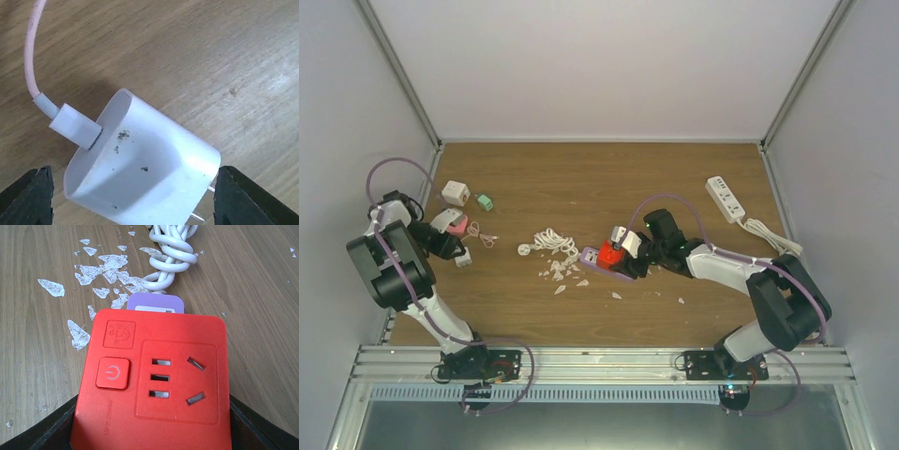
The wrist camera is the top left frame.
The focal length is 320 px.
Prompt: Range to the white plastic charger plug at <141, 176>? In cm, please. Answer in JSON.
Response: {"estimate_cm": 10.8}

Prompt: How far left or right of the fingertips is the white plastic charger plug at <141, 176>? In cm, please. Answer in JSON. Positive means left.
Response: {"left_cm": -0.3}

